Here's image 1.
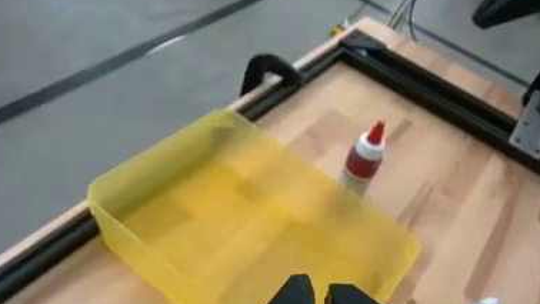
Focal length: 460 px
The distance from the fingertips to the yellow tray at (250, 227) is 37.6 cm.
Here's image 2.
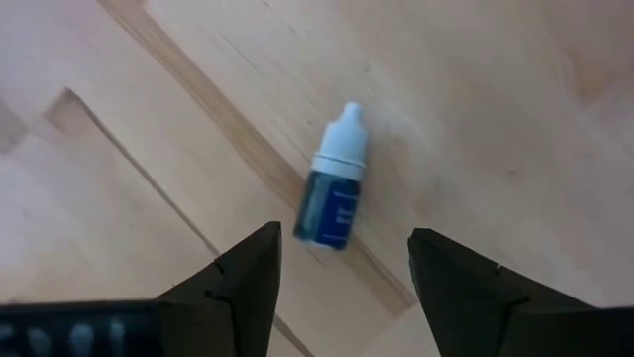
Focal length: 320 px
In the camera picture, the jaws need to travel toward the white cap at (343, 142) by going up.
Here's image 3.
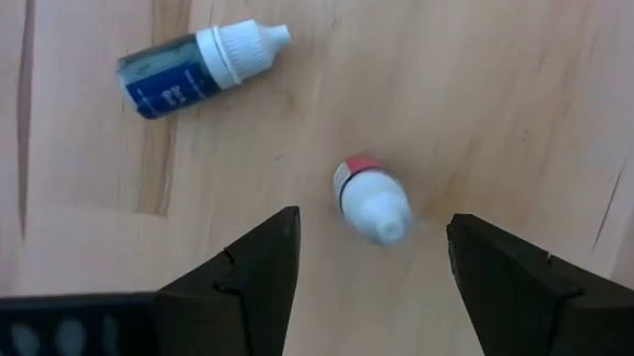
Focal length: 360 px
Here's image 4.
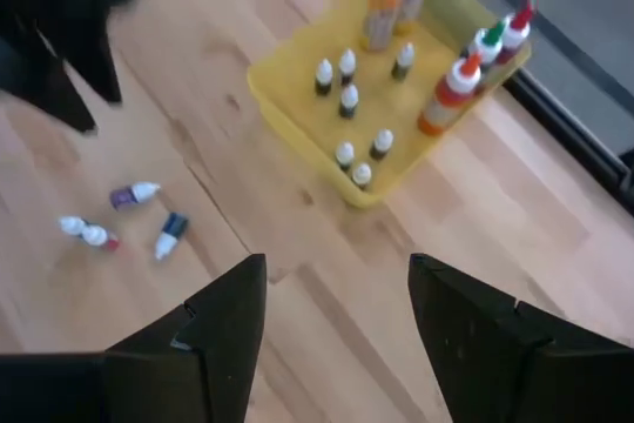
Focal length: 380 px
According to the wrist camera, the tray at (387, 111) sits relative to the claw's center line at 0.5 cm up.
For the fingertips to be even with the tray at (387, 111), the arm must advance 35.8 cm.
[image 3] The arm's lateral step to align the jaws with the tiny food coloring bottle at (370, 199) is 0.4 cm left.
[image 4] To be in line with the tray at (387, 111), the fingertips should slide 8.1 cm right.
